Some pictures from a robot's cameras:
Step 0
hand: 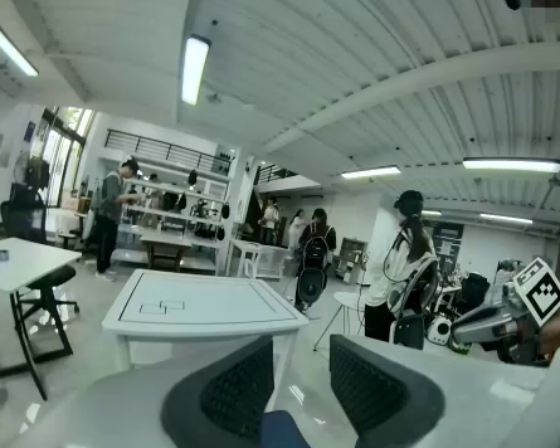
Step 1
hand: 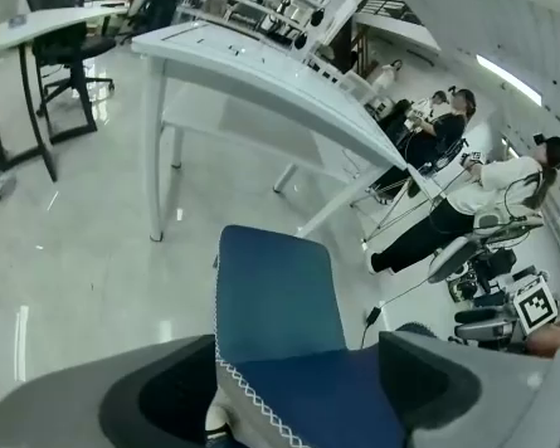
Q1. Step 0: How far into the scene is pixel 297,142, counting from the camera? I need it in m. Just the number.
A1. 3.45

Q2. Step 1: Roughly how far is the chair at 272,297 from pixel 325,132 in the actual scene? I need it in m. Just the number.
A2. 0.45

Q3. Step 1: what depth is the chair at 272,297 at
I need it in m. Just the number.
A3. 0.47

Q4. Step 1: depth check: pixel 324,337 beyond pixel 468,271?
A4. no

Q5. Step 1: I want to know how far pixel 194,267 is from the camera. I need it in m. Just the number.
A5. 0.83

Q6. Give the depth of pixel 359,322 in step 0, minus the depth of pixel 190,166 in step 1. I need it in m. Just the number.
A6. 1.18

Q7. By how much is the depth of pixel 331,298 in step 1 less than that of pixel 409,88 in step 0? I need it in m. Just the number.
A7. 0.81

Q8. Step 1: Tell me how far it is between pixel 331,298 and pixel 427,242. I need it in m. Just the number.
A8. 0.99

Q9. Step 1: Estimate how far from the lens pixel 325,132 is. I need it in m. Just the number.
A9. 0.47

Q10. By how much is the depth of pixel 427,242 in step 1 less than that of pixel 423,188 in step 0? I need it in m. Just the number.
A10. 2.55

